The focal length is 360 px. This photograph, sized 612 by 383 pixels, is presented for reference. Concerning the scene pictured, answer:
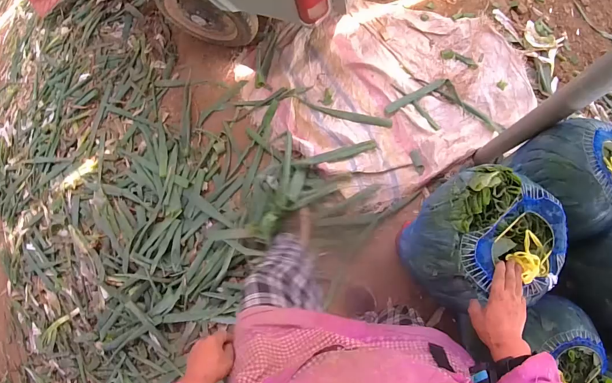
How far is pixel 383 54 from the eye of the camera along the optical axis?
1269 millimetres

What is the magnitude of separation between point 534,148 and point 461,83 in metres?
0.64

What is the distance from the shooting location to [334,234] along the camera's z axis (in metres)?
1.23

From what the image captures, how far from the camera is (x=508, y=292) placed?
47.0 centimetres

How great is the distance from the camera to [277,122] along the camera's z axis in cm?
129.2

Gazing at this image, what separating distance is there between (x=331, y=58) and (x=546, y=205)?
3.186 feet

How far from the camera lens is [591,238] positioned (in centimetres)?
63.9

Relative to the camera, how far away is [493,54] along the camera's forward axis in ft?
3.98

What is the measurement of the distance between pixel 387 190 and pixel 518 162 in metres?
0.52

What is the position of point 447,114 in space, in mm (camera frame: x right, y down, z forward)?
(524, -291, 1231)

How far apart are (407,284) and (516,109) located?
0.81m

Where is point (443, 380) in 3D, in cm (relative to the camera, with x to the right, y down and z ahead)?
(14.2, 19.9, 31.4)

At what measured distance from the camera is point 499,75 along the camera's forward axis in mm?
1208

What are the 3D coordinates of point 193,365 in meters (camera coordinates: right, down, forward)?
(-0.186, 0.278, 0.503)

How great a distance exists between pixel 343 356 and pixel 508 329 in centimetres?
25.3

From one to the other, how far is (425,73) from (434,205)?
2.670ft

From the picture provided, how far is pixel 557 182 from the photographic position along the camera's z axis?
58.2 cm

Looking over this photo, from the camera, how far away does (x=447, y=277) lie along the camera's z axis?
582 millimetres
